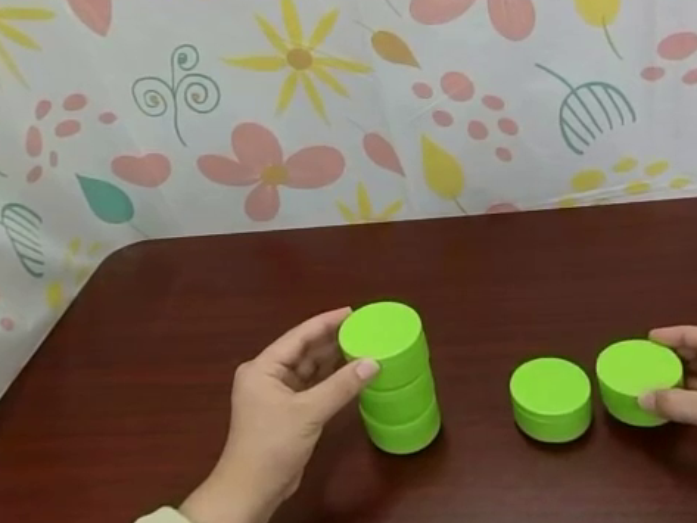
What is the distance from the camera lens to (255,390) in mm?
439

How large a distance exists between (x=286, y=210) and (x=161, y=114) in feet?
0.560

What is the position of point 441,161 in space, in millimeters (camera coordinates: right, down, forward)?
(92, -110, 682)

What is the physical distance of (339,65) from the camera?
60.3 cm

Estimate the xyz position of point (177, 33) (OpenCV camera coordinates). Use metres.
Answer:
(-0.154, -0.227, 0.616)

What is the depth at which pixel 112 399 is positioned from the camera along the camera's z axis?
62.2 centimetres

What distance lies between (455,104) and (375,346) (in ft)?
0.981

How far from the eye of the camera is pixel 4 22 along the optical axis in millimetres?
631

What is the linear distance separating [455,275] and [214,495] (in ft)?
1.154

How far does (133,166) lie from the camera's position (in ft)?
2.480

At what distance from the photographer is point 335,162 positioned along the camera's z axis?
698 mm

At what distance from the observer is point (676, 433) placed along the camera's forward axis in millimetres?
474

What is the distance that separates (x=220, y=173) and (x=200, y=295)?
0.142 m

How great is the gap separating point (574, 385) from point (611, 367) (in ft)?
0.095

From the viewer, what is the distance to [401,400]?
1.544 feet

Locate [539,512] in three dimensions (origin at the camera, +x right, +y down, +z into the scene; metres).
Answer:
(0.120, 0.172, 0.454)

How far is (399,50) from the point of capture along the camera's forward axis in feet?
1.928
